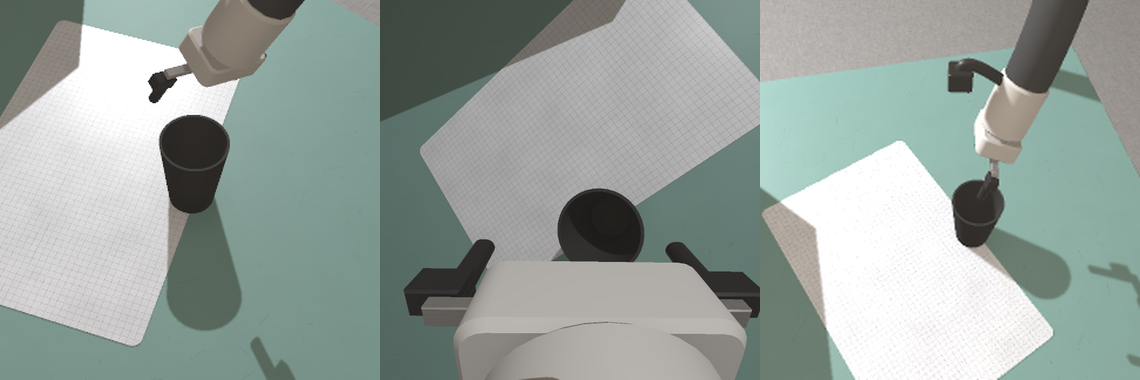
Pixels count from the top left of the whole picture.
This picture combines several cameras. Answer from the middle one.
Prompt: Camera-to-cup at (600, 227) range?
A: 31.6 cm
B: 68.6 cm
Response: A

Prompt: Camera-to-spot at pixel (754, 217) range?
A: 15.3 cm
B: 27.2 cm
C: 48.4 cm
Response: B

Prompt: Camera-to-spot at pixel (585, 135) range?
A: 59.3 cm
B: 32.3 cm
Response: B

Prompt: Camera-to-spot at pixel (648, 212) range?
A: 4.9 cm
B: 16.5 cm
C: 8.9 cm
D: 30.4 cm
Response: D

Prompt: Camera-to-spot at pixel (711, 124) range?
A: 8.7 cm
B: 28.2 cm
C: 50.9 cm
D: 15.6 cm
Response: B

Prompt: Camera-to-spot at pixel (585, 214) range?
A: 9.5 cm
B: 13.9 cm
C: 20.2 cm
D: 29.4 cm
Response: D

